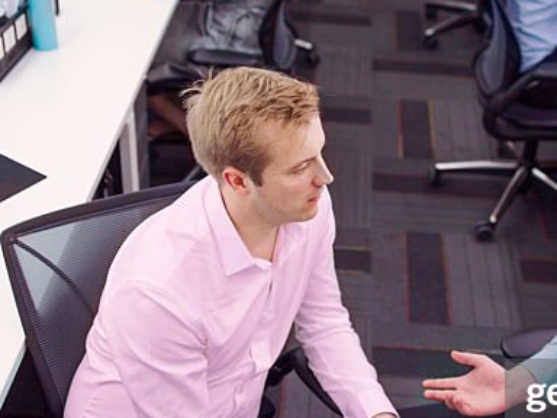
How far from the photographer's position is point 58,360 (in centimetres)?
166

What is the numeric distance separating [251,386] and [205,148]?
47 cm

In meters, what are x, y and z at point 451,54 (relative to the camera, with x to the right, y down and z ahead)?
(0.84, -0.74, 4.43)

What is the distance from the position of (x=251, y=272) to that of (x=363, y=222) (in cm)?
171

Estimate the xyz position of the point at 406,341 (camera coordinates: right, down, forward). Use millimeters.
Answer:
(391, 403, 2776)

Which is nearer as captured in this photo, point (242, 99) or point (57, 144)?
point (242, 99)

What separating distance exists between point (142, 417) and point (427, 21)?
3.52 metres

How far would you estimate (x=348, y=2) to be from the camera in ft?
15.9

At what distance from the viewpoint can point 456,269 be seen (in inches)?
121

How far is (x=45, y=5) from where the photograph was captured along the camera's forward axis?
8.62 feet

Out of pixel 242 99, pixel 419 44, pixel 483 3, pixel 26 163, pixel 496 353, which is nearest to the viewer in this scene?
pixel 242 99

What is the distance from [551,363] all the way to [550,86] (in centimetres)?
133

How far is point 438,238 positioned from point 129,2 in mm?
1292

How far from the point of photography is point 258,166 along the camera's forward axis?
153 centimetres

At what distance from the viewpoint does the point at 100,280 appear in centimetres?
171

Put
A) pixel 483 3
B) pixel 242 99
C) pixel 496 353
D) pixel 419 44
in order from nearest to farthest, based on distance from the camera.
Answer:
1. pixel 242 99
2. pixel 496 353
3. pixel 483 3
4. pixel 419 44

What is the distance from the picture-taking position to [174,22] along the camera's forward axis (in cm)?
328

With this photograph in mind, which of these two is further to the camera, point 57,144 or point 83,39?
point 83,39

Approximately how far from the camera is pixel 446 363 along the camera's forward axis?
2709 mm

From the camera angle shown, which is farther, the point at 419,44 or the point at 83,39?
the point at 419,44

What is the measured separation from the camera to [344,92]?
4075 millimetres

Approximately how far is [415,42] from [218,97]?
310cm

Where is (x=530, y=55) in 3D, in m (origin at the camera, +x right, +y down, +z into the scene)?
(0.82, -0.50, 2.98)
